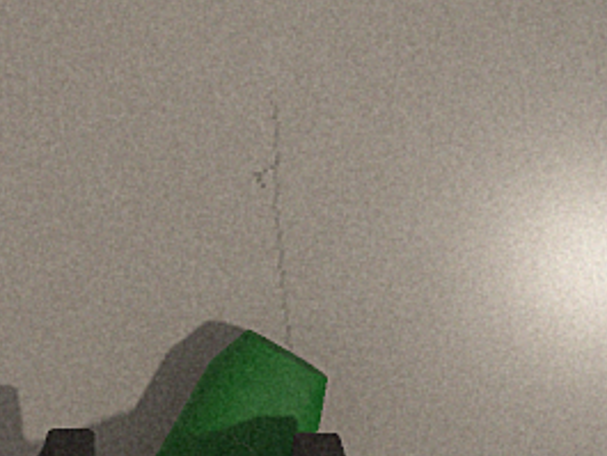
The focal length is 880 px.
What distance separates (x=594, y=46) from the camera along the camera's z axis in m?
0.13

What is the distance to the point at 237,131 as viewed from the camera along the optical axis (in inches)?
4.81

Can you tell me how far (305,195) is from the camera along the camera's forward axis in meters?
0.12

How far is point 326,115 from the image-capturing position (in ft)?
0.41

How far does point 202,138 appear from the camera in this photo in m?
0.12

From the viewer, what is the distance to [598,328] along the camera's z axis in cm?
13.0

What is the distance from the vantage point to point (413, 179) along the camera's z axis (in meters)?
0.13
